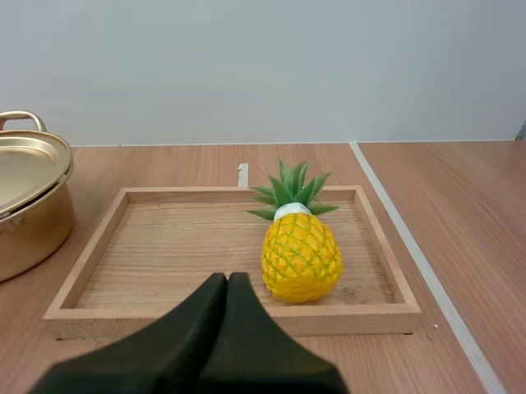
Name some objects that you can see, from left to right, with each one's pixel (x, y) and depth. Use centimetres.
- gold metal pot: [37, 216], 26.0 cm
- wooden tray: [153, 248], 29.1 cm
- yellow toy pineapple: [302, 258], 21.0 cm

